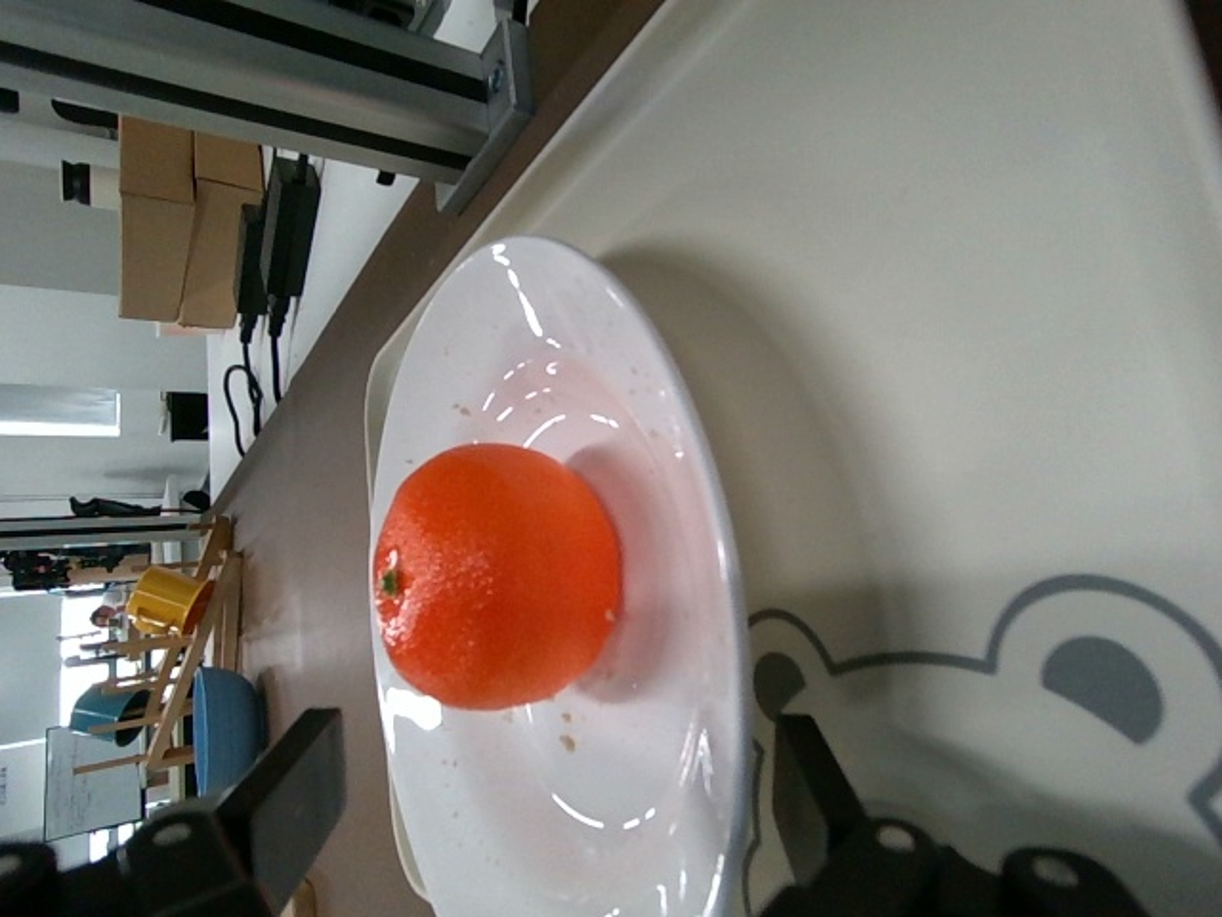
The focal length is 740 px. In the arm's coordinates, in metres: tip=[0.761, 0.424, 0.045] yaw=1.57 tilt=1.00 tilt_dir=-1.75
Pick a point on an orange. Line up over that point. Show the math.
Orange: at (499, 574)
Spot straight below the gripper: (708, 699)
Gap right in the picture ~ -0.022 m
Gap up in the picture ~ 0.033 m
Picture right, in the arm's axes = (cos(yaw), sin(yaw)) = (cos(1.57), sin(1.57)) = (0.001, 1.000)
Picture up, in the arm's axes = (-sin(yaw), cos(yaw)) = (-1.000, 0.001)
Move = gap right * picture right + gap up * picture up = -0.022 * (0.001, 1.000) + 0.033 * (-1.000, 0.001) = (-0.033, -0.022) m
Goal = tip + move = (0.761, 0.424) + (-0.033, -0.022) = (0.728, 0.402) m
Length of the move = sqrt((-0.033)**2 + (-0.022)**2) = 0.040 m
Lined up to begin with (within 0.02 m)? 0.040 >= 0.02, so no
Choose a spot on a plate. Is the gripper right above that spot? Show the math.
Plate: at (715, 574)
Spot straight below the gripper: (708, 699)
Gap right in the picture ~ 0.038 m
Gap up in the picture ~ 0.037 m
Picture right, in the arm's axes = (cos(yaw), sin(yaw)) = (cos(1.57), sin(1.57)) = (0.001, 1.000)
Picture up, in the arm's axes = (-sin(yaw), cos(yaw)) = (-1.000, 0.001)
Move = gap right * picture right + gap up * picture up = 0.038 * (0.001, 1.000) + 0.037 * (-1.000, 0.001) = (-0.037, 0.038) m
Goal = tip + move = (0.761, 0.424) + (-0.037, 0.038) = (0.724, 0.462) m
Length of the move = sqrt((-0.037)**2 + 0.038**2) = 0.053 m
Lined up (within 0.02 m)? 0.053 >= 0.02, so no
